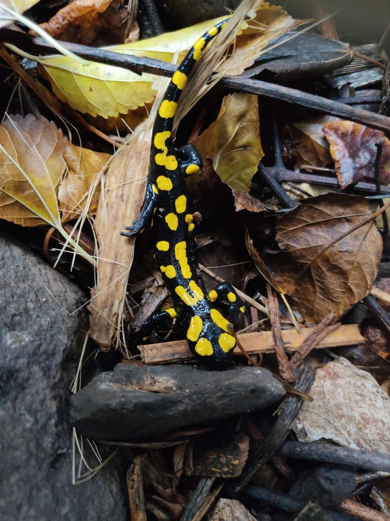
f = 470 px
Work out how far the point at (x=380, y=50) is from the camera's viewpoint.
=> About 0.253 m.
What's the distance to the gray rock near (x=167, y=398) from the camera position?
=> About 0.198 m.
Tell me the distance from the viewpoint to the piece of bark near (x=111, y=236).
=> About 0.240 m.
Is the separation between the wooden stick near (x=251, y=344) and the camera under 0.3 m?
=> Yep.
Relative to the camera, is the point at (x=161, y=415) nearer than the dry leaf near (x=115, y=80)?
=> Yep.
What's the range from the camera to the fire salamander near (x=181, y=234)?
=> About 0.269 m.
